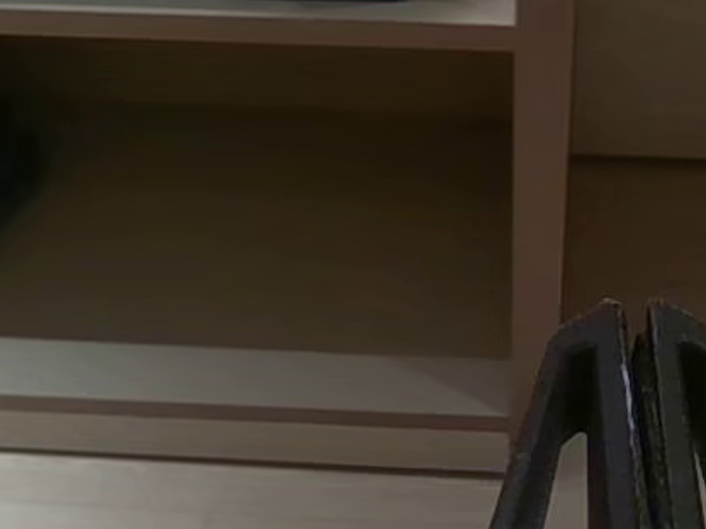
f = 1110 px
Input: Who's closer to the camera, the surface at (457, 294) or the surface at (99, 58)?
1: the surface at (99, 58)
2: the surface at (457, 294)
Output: 2: the surface at (457, 294)
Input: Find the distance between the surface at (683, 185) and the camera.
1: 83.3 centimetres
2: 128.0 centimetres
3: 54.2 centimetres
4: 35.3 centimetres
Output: 2: 128.0 centimetres
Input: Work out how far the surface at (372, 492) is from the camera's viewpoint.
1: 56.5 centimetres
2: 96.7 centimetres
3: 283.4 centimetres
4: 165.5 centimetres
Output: 2: 96.7 centimetres
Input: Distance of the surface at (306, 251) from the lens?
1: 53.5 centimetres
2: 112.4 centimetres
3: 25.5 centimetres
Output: 2: 112.4 centimetres
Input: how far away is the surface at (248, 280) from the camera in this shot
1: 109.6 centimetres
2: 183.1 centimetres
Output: 1: 109.6 centimetres
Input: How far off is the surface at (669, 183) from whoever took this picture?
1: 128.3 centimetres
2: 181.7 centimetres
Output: 1: 128.3 centimetres
